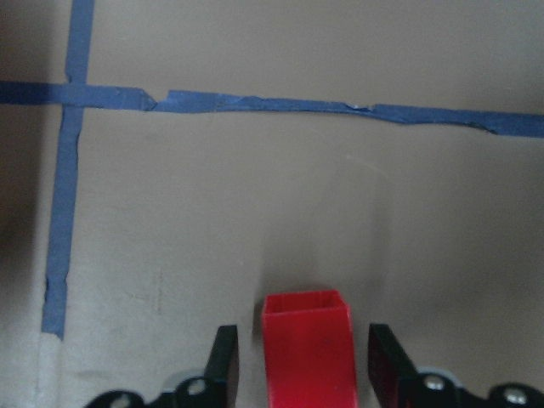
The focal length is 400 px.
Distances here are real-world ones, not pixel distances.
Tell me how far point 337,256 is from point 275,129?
61 millimetres

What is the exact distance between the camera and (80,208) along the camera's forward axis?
0.173 m

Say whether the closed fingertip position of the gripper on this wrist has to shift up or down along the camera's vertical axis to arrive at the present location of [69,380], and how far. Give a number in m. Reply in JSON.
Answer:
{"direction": "down", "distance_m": 0.019}

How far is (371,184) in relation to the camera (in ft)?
0.559

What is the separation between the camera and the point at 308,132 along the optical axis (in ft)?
0.564

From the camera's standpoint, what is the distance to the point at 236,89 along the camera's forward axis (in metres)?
0.173

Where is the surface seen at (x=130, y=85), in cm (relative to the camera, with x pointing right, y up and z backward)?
(-6.3, 5.2, -17.4)

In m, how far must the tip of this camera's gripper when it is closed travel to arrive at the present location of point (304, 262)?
0.034

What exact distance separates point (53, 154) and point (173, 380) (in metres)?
0.111

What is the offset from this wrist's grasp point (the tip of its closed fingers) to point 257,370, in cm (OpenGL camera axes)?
(-1.9, -1.3, -0.9)

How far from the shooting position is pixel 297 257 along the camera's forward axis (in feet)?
0.558

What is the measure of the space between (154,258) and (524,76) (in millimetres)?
179

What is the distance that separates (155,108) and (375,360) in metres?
0.136

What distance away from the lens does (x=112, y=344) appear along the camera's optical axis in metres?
0.171

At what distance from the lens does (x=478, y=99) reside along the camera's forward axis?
17.1 centimetres

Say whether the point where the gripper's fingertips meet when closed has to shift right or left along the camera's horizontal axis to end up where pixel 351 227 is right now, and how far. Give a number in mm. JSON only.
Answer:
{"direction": "right", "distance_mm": 22}

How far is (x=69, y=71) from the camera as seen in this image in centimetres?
17.5

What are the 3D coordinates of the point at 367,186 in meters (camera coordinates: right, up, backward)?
(0.040, 0.008, -0.171)

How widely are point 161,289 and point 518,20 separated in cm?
19.5

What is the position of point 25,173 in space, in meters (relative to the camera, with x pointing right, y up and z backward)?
(-0.110, 0.013, -0.174)

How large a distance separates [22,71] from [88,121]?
1.50 inches

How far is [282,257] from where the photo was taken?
0.170 meters
